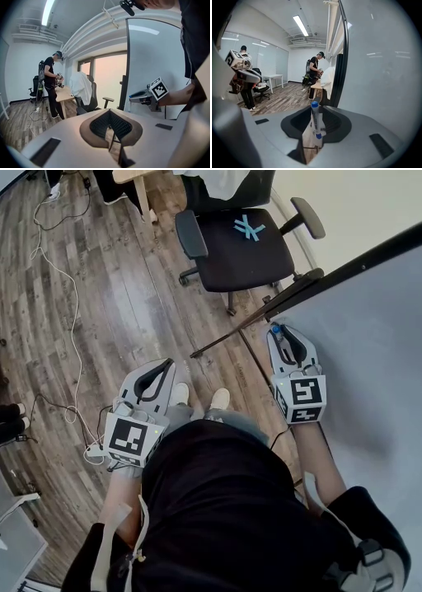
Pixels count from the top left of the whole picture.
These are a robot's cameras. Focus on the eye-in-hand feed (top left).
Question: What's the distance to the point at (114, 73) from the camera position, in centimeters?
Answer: 124.6

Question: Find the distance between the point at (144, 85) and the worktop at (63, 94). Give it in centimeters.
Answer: 127.9

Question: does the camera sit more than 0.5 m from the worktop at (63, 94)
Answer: yep

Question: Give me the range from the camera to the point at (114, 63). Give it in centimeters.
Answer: 121.6

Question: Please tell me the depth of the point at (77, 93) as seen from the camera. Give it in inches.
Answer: 27.3

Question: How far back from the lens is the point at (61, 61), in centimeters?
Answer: 202.6

